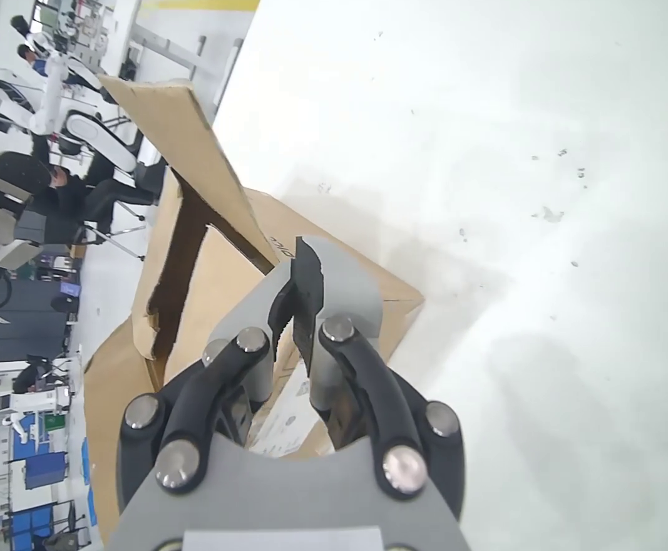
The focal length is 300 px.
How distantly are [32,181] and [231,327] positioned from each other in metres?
0.387

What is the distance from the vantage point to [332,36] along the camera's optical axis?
1.289 feet

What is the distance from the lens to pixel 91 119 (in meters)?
1.591

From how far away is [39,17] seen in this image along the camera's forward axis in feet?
11.768

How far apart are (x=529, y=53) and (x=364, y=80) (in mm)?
177

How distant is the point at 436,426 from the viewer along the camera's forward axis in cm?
7.1

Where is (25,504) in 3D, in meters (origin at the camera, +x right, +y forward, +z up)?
(-4.324, 3.514, -3.287)

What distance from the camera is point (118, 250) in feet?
9.688

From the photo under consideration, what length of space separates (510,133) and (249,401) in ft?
0.932

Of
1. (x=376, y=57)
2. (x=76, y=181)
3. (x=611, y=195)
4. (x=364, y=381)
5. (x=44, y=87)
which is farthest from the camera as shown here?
(x=76, y=181)

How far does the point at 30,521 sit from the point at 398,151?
20.242 ft

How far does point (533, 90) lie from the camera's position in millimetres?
240

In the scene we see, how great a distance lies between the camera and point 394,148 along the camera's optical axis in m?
0.326

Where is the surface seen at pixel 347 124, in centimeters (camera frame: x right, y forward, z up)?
(1.5, 37.1, 18.8)

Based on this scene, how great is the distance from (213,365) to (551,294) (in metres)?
0.246

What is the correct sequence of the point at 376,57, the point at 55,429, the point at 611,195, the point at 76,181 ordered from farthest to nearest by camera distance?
the point at 55,429
the point at 76,181
the point at 376,57
the point at 611,195

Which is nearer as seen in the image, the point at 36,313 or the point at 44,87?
the point at 44,87

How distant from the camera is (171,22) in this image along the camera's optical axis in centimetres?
252.5

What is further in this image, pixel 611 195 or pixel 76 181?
pixel 76 181

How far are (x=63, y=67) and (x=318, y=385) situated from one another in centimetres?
217.0

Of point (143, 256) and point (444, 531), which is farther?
point (143, 256)

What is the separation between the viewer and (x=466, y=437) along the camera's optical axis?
264mm

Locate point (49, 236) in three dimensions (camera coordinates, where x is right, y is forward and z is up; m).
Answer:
(-2.127, 1.952, 0.279)
